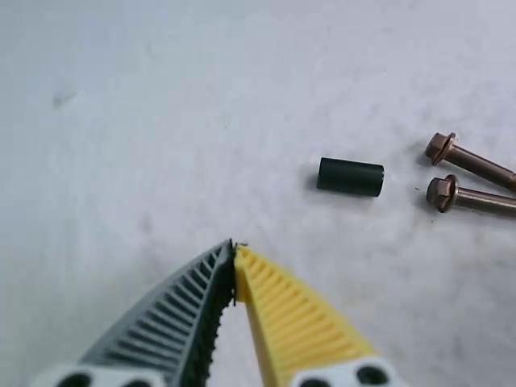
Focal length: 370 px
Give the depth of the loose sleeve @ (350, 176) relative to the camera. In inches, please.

The depth is 7.3 in.

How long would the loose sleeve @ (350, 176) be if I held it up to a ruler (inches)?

I'd put the loose sleeve @ (350, 176) at 1.2 in.

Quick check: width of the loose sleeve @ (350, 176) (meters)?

Somewhere near 0.017 m.

